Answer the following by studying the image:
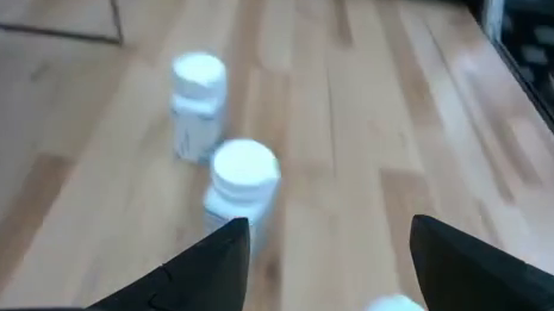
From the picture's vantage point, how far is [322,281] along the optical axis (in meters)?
0.275

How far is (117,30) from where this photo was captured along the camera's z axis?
478mm

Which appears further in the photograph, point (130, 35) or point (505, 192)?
point (130, 35)

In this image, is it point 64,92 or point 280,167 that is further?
point 64,92

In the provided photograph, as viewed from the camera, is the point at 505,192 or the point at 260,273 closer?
the point at 260,273

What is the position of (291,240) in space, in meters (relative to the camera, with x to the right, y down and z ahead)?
(0.011, 0.066, 0.298)

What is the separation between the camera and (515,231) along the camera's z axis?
32.9 cm

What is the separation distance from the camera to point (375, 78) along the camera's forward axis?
0.485 meters

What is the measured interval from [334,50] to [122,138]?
0.302 m

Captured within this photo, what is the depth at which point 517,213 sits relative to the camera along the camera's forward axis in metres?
0.345

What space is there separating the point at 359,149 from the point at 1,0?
480 millimetres

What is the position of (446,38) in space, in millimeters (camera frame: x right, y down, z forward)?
(267, -184, 598)

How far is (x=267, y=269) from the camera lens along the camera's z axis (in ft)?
0.909

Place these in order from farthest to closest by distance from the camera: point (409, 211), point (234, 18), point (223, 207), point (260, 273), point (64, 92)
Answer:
point (234, 18), point (64, 92), point (409, 211), point (260, 273), point (223, 207)

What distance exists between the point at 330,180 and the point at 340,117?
9.5 centimetres

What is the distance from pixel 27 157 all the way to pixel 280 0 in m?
0.432

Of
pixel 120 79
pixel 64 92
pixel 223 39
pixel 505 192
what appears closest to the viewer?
pixel 505 192

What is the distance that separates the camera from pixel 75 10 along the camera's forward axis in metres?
0.507

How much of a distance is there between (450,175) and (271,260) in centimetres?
20.5

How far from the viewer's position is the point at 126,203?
0.304 metres

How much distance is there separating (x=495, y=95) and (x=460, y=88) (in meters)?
0.047

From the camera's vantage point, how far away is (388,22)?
2.011 ft

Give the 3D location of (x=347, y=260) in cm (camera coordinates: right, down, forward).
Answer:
(5.4, 8.0, 29.0)
